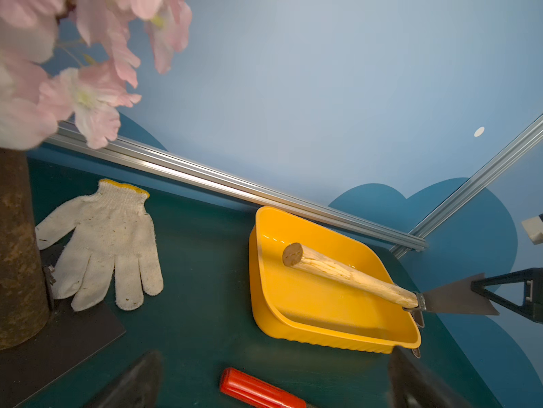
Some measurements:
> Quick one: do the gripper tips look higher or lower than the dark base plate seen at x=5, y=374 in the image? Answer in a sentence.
The gripper tips are higher in the image.
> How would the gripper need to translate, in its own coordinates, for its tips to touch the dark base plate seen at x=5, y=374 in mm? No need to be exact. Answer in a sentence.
The move is 234 millimeters left, 111 millimeters down and 57 millimeters forward.
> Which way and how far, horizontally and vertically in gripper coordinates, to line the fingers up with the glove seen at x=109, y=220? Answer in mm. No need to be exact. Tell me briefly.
Shift 242 millimeters left and 61 millimeters down.
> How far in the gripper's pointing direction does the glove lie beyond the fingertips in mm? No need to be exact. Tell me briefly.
Roughly 238 millimeters ahead of the tips.
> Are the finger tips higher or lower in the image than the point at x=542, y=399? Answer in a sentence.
The finger tips are higher in the image.
